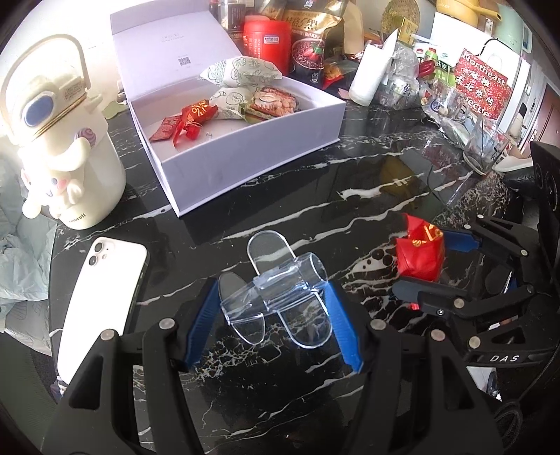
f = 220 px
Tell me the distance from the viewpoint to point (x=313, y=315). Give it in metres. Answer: About 0.140 metres
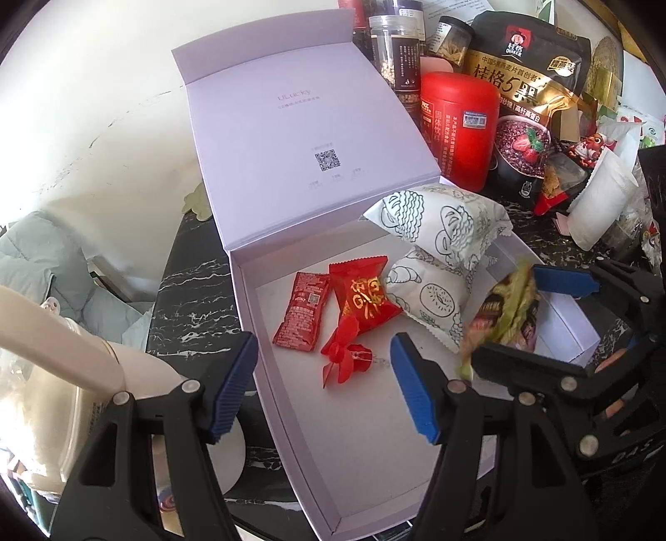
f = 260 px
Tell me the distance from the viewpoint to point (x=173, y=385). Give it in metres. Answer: About 0.102 metres
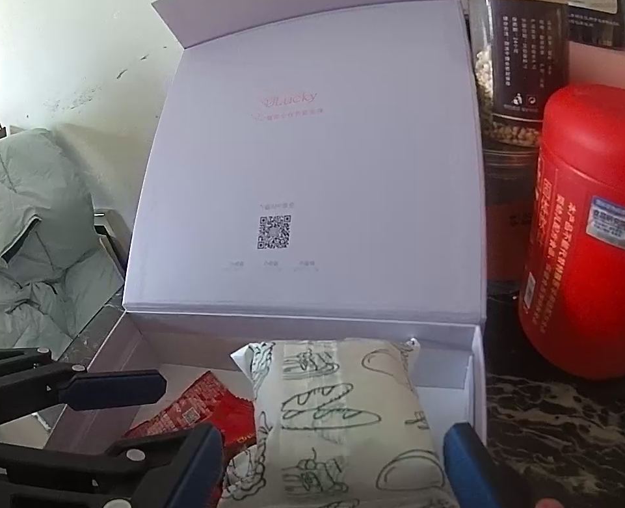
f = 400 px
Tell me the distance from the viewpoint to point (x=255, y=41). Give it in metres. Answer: About 0.277 metres
